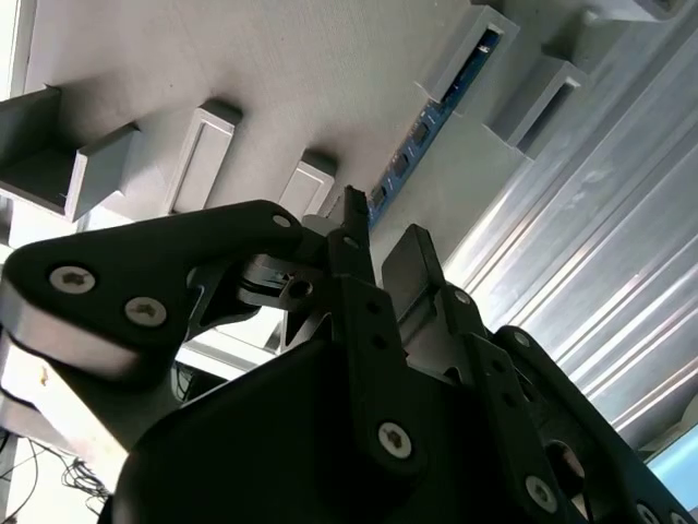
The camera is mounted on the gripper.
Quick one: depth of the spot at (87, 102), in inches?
The camera is 7.4 inches from the spot at (87, 102).
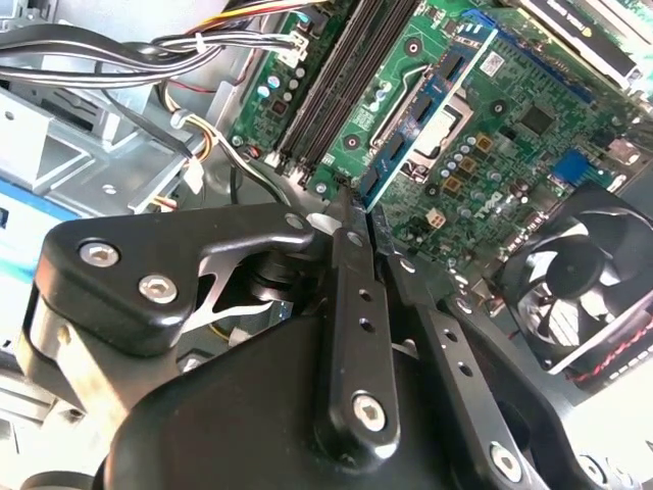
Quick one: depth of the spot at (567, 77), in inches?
The camera is 9.7 inches from the spot at (567, 77).
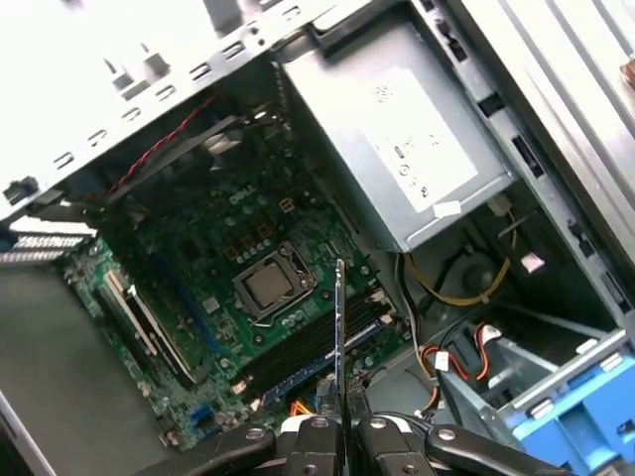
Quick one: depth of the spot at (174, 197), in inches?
The camera is 11.6 inches from the spot at (174, 197).
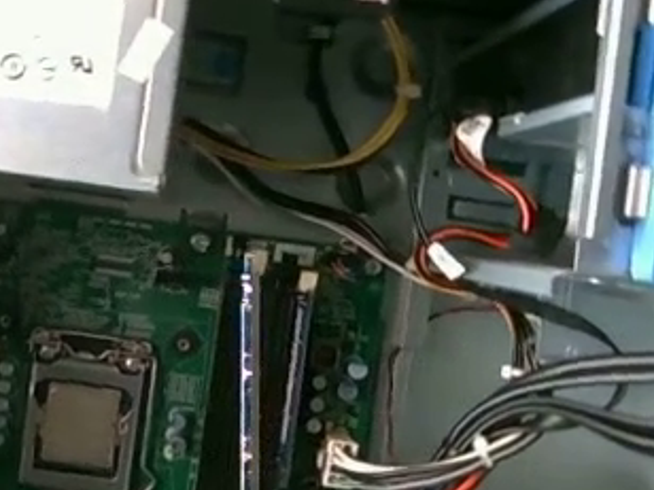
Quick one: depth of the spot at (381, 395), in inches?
The camera is 14.7 inches from the spot at (381, 395).
